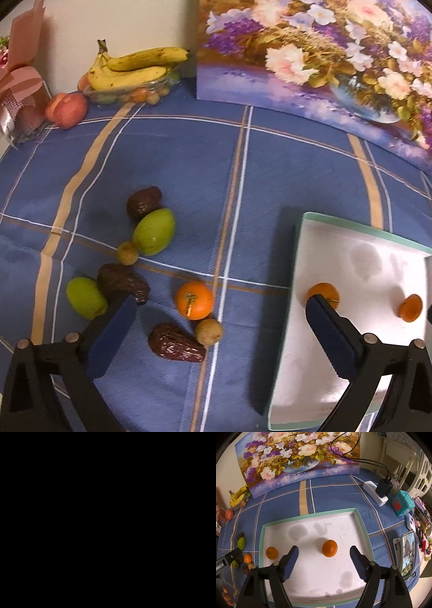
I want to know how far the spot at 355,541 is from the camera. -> roughly 20.1 centimetres
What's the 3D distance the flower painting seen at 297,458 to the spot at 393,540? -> roughly 46.3 centimetres
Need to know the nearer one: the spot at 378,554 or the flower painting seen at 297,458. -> the spot at 378,554
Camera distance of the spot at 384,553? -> roughly 17.8 centimetres
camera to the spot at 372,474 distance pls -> roughly 35.8 centimetres
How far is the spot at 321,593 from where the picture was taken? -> roughly 14.8 centimetres
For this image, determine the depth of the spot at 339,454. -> roughly 25.6 centimetres
